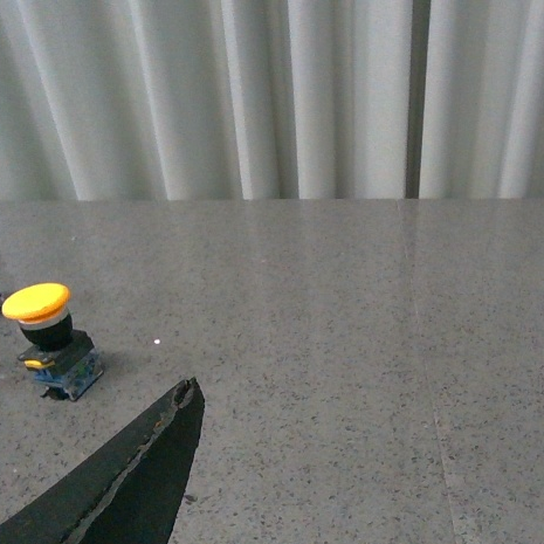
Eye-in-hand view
the yellow cap at x=38, y=303 distance (gripper tips): 28.5 cm.
